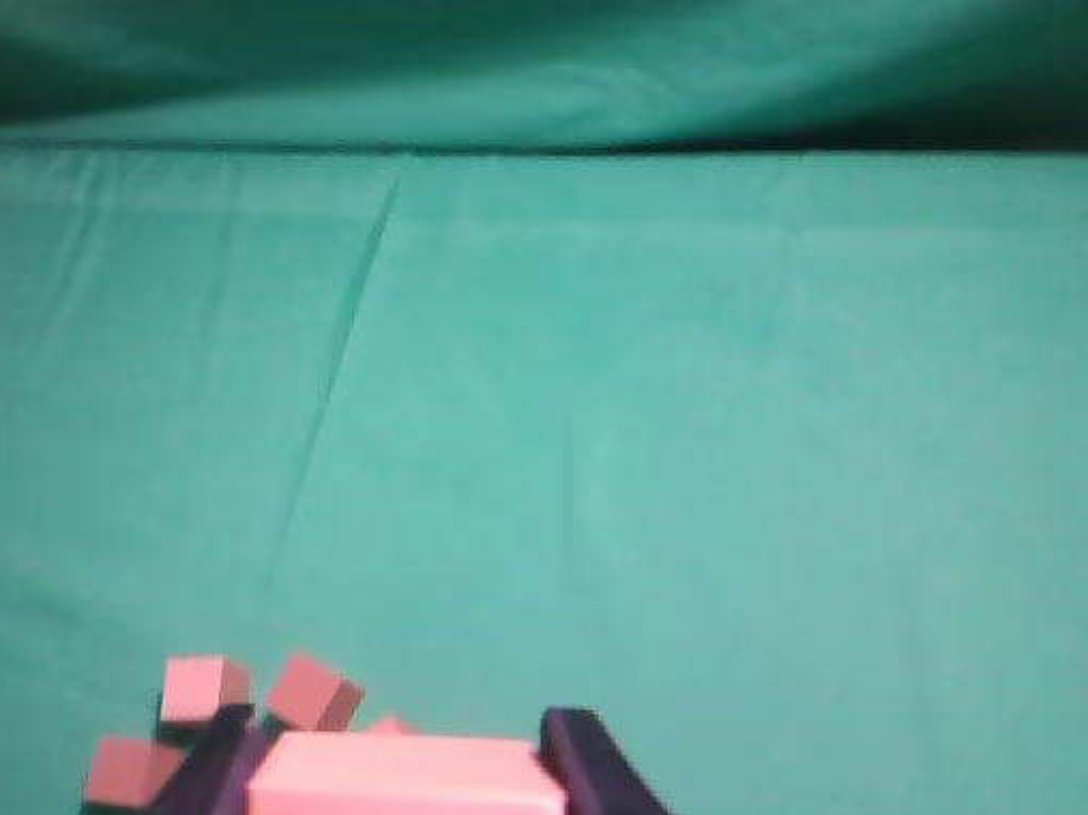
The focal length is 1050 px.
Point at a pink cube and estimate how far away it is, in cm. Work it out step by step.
Position in the image: (202, 685)
Endpoints: (164, 689), (250, 689)
Size in the image = 250 - 164 = 86 px
Physical size ~ 4.2 cm
Distance = focal length * physical size / size in the image = 1050 * 4.2 / 86 = 51.3 cm
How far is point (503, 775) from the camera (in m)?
0.10
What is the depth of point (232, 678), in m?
0.52
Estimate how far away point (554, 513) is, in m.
0.52
